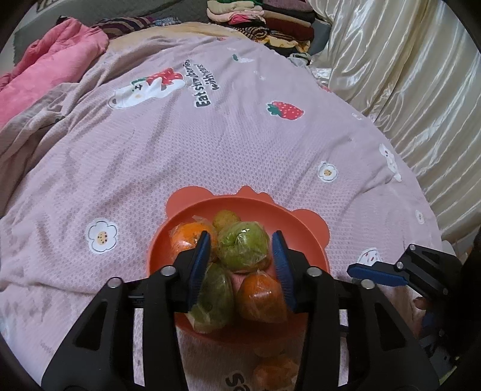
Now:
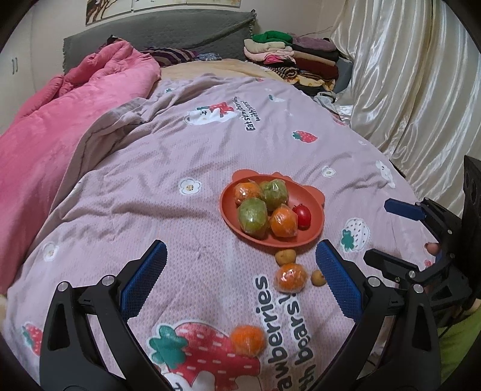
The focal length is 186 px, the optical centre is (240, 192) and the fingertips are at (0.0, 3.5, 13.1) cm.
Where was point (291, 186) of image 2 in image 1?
[271, 214]
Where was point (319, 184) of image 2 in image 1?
[315, 197]
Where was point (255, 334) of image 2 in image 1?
out of view
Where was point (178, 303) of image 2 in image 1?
out of view
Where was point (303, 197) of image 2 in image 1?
[293, 232]
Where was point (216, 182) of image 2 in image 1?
[142, 219]
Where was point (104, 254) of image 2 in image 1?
out of view
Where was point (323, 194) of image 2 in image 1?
[324, 220]
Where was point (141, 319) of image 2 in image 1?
out of view
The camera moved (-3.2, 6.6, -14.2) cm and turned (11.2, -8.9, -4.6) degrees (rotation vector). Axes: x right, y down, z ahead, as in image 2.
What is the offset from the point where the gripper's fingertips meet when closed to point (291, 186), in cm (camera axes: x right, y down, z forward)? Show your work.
Match in image 1: (271, 214)
Lens distortion: small
Without the rotation = (271, 214) rotated by (-11.2, 8.9, 4.6) degrees = (300, 258)
Parallax in y = 258 − 186 = 72 px
Pixels from centre = 258 − 192 = 66 px
Depth = (focal length × move down − pixels from centre × move ahead) ÷ parallax = (186 × 6.6 − 66 × (-14.2)) ÷ 72 = (1227.6 − (-937.2)) ÷ 72 = 2164.8 ÷ 72 = 30.1 cm
Right of the camera = (x − centre x) × depth ÷ focal length = (291 − 240) × 30.1 ÷ 186 = 8.3 cm
Down from the camera = (y − centre y) × depth ÷ focal length = (186 − 192) × 30.1 ÷ 186 = -1.0 cm
From the fingertips = (right, down, depth) − fingertips = (8.3, -1.0, 30.1) − (0.0, 3.5, 13.1) = (8.3, -4.5, 17.0) cm
Between the fingers? no
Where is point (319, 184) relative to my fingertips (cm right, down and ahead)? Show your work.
Match in image 1: (315, 197)
Lens distortion: small
Without the rotation = (315, 197) rotated by (-11.2, 8.9, 4.6) degrees = (352, 244)
Parallax in y = 244 − 184 = 60 px
Pixels from centre = 244 − 192 = 52 px
Depth = (focal length × move down − pixels from centre × move ahead) ÷ parallax = (186 × 6.6 − 52 × (-14.2)) ÷ 60 = (1227.6 − (-738.4)) ÷ 60 = 1966 ÷ 60 = 32.8 cm
Right of the camera ≈ 14.8 cm
Down from the camera ≈ -1.6 cm
From the fingertips = (right, down, depth) − fingertips = (14.8, -1.6, 32.8) − (0.0, 3.5, 13.1) = (14.8, -5.1, 19.7) cm
Between the fingers? no
